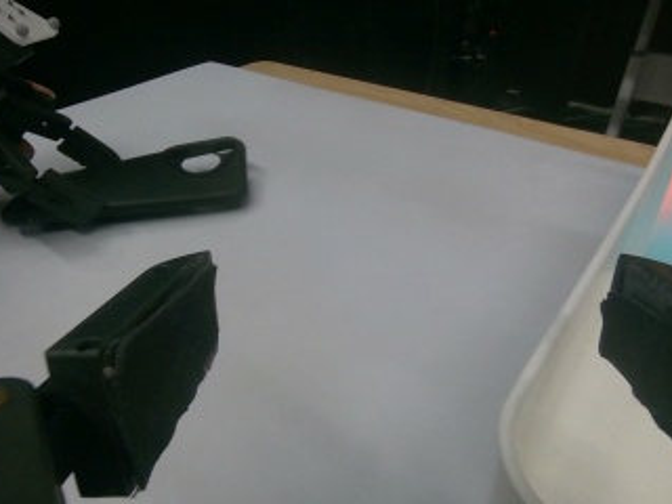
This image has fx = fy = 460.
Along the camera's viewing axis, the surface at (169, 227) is 33.3 cm out.
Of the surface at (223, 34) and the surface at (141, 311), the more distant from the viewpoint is the surface at (223, 34).
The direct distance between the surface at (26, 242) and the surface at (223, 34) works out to 126.5 cm.
